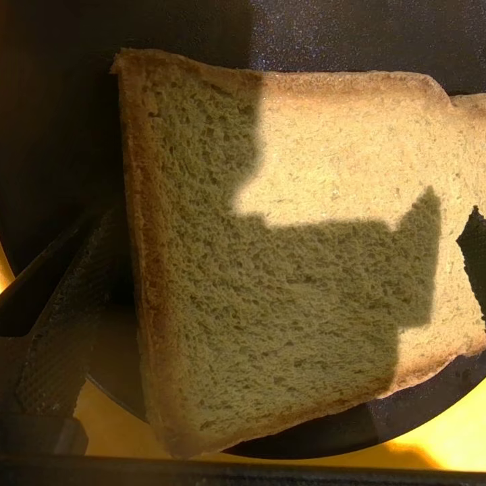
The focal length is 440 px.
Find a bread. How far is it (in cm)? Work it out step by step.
Position in the image: (310, 176)
Endpoints: (317, 73), (349, 407)
Size in the image = √((349 - 317)² + (407 - 73)²) = 336 px
Actual size ≈ 10.4 cm
Distance = focal length · actual size / size in the image = 440 · 10.4 / 336 = 13.6 cm
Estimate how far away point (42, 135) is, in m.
0.105
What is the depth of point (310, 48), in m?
0.128
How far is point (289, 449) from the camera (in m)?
0.141
